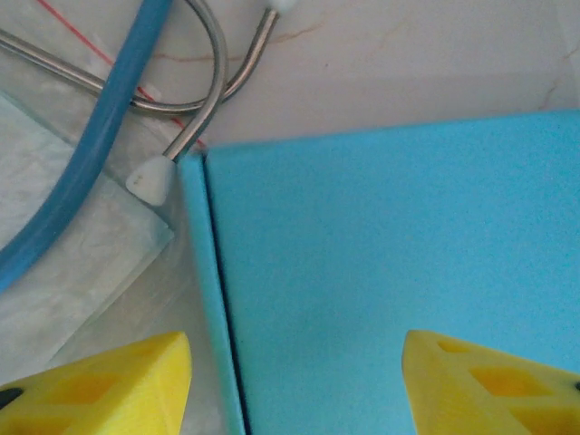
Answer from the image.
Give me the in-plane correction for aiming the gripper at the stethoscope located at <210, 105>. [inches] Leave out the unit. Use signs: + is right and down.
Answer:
(-1.1, -2.1)
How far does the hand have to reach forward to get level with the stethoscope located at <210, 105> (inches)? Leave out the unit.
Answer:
2.0
